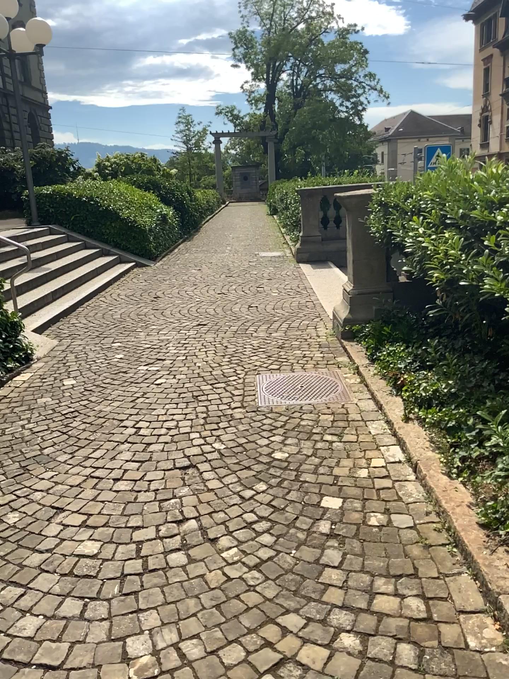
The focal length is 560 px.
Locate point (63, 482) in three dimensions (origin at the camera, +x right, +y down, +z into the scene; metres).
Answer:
(-1.03, 0.82, 3.06)

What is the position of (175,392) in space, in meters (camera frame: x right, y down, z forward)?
(-0.62, 0.48, 4.46)

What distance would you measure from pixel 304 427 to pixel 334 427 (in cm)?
19

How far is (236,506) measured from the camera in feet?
9.12

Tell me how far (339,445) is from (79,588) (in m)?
1.70

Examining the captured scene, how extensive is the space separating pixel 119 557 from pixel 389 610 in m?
1.13

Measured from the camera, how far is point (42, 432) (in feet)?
12.3

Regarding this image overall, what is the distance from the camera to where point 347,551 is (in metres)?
2.39

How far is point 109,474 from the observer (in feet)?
10.3

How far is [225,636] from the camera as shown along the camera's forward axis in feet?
6.45

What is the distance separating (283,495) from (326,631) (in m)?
0.92

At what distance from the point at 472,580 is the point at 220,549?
1021mm

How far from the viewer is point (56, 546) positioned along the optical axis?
8.23 feet

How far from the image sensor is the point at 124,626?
6.66ft

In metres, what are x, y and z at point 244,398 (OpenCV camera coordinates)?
(-0.07, 0.50, 4.24)

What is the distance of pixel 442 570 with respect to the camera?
2.22m

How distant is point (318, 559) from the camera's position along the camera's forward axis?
2.35 metres
